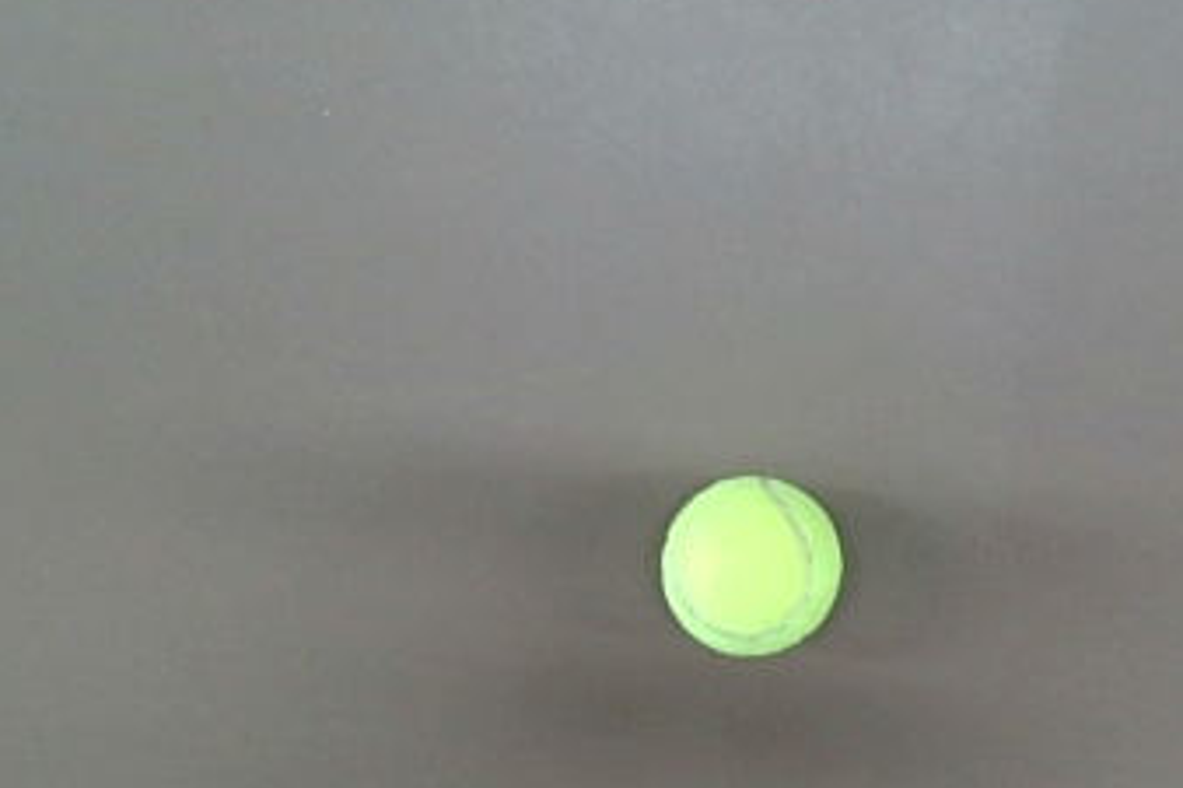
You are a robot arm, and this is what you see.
**check: width of the yellow-green tennis ball located at <754, 548> < 1.3 inches? Yes or no?**
no

